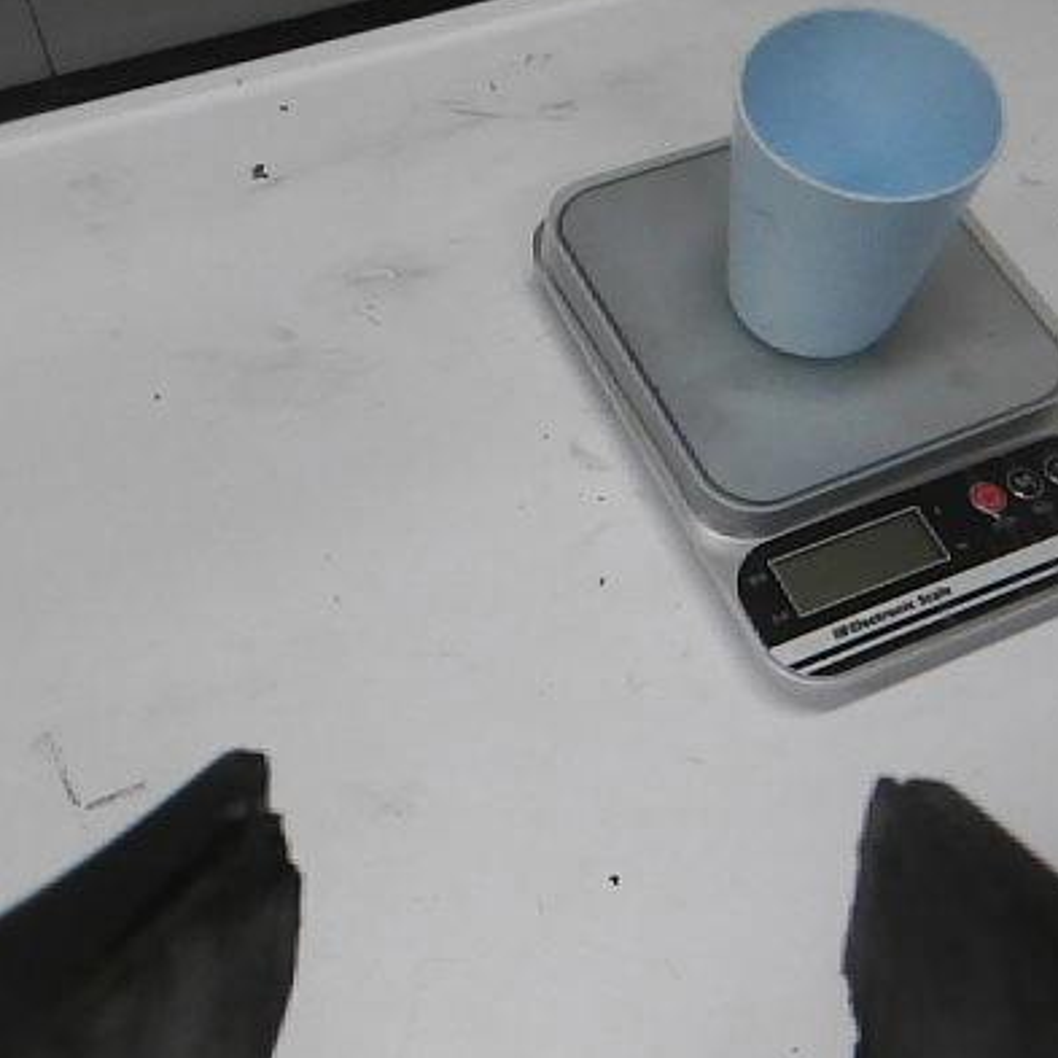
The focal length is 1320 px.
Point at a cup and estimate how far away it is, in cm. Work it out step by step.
Pixel: (865, 117)
Edges: (730, 175), (969, 192)
Size in the image = √((969 − 730)² + (192 − 175)²) = 240 px
True size ≈ 6.6 cm
Depth = focal length × true size ÷ size in the image = 1320 × 6.6 ÷ 240 = 36.3 cm
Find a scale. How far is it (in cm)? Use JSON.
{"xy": [897, 504], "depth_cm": 41.8}
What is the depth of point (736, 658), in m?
0.41
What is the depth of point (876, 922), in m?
0.11
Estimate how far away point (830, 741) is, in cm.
39.8
